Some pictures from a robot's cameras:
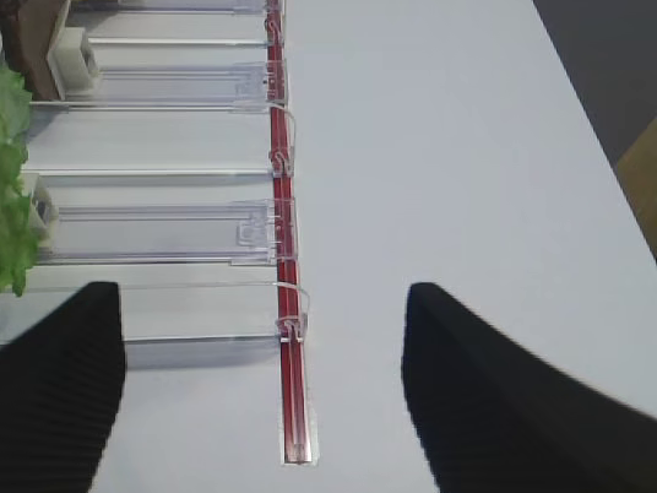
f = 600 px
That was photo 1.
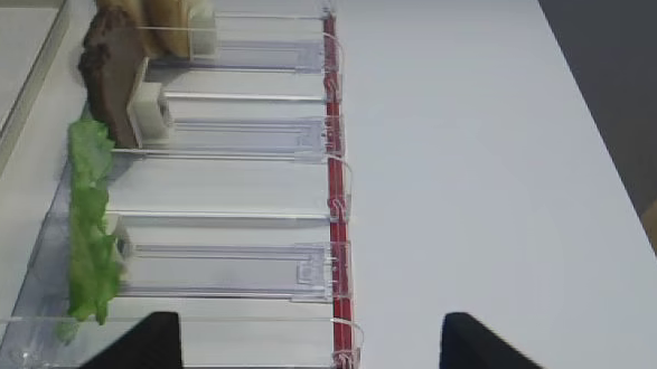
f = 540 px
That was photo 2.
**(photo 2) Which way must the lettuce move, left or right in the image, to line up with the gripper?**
right

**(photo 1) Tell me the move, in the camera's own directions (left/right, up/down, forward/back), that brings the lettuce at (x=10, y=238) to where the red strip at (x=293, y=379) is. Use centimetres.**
right: 11.9 centimetres, down: 7.1 centimetres and forward: 3.7 centimetres

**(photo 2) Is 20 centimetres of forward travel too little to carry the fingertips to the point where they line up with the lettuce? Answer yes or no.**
no

